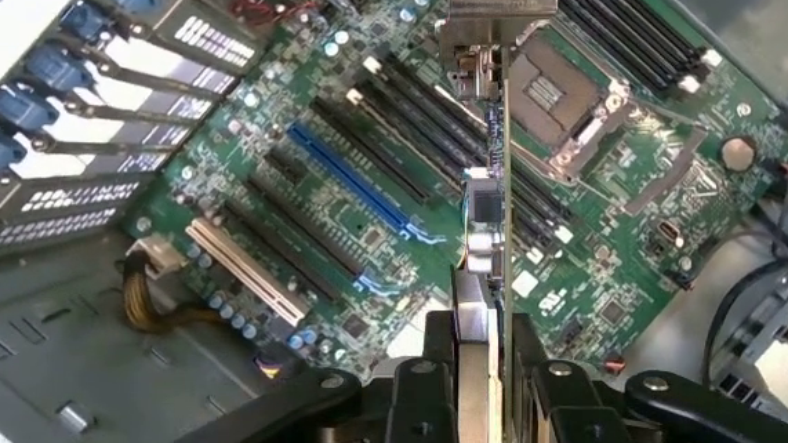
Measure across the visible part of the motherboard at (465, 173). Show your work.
Real span ≈ 28.8 cm
Edges: (283, 25), (649, 323)
Span in pixels = √((649 - 283)² + (323 - 25)²) = 472 px
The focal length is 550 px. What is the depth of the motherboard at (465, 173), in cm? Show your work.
Distance = focal length · real span / span in pixels = 550 · 28.8 / 472 = 33.6 cm
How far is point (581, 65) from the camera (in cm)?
32.9
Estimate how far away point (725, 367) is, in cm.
33.9
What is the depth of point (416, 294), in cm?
32.7
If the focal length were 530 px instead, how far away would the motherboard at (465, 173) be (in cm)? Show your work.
Distance = focal length · real span / span in pixels = 530 · 28.8 / 472 = 32.3 cm
